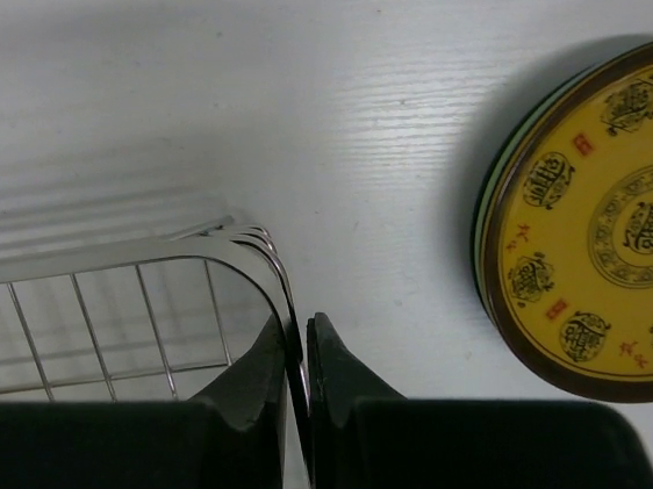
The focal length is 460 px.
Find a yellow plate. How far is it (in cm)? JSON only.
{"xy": [587, 235], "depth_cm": 19.0}
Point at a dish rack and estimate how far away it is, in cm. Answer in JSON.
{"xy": [99, 258], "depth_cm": 22.0}
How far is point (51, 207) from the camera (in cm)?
21.2
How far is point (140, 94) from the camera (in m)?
0.20
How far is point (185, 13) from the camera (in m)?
0.18
